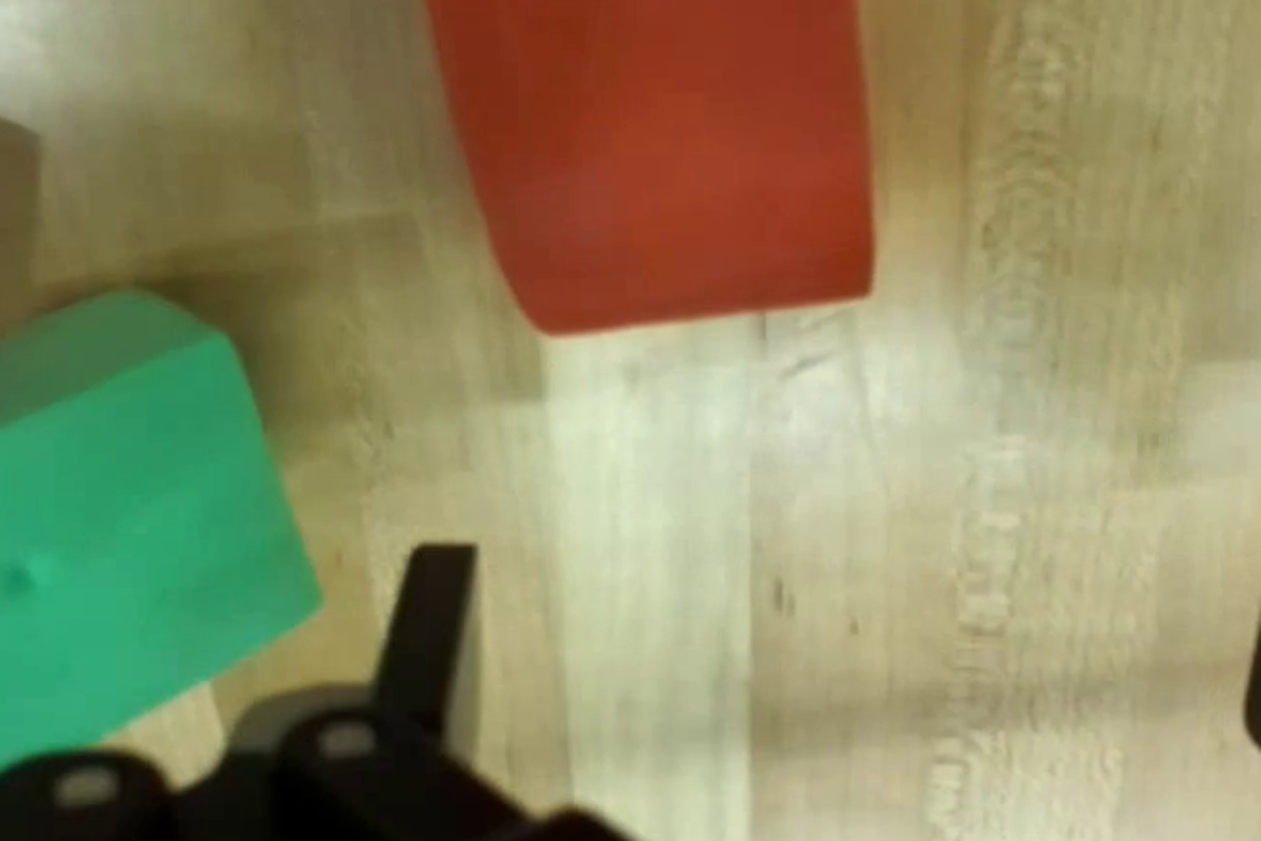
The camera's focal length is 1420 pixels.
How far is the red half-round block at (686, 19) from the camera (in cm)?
12.5
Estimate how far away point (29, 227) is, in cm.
18.1
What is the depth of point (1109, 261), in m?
0.170
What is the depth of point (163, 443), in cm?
15.0
